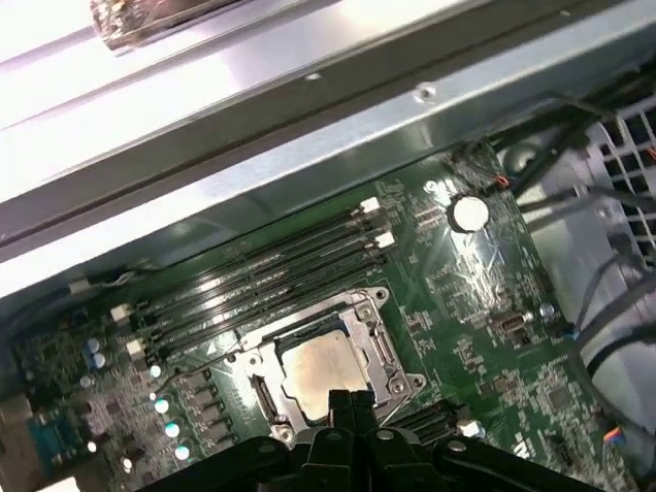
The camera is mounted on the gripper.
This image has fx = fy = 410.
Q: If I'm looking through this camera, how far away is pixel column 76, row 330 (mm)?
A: about 233 mm
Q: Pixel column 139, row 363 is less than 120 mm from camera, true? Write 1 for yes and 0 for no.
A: 0
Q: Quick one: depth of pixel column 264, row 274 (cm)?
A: about 23.5 cm
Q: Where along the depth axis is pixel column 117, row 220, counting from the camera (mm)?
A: about 88 mm
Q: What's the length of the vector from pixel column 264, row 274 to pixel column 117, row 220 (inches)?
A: about 5.8 in
